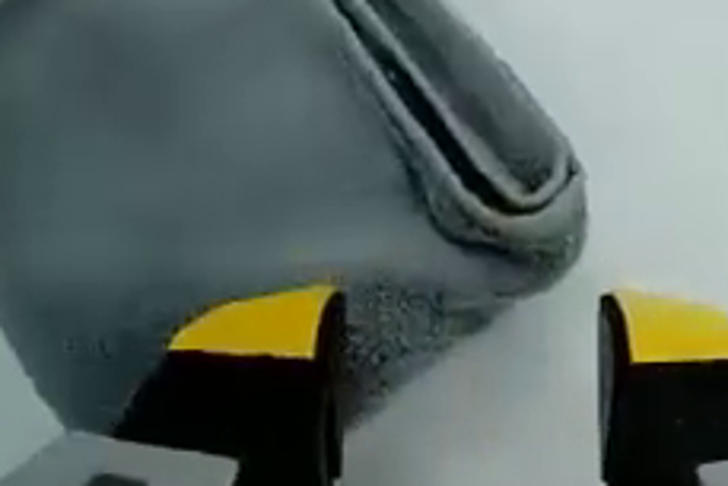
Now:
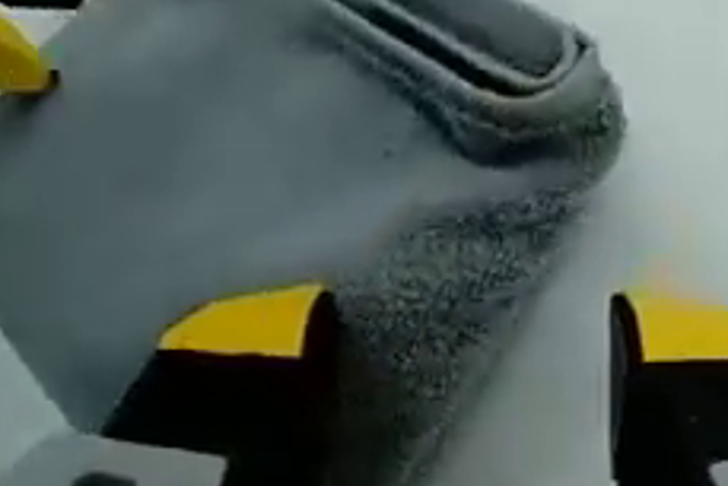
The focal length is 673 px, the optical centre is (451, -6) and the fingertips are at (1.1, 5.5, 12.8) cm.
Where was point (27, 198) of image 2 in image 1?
[2, 107]
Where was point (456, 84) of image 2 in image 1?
[444, 171]
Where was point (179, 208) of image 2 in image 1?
[171, 177]
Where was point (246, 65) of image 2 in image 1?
[249, 46]
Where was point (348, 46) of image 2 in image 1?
[348, 72]
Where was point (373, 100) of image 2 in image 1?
[363, 135]
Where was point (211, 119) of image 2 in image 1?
[204, 93]
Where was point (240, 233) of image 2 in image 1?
[214, 225]
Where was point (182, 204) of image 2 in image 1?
[175, 175]
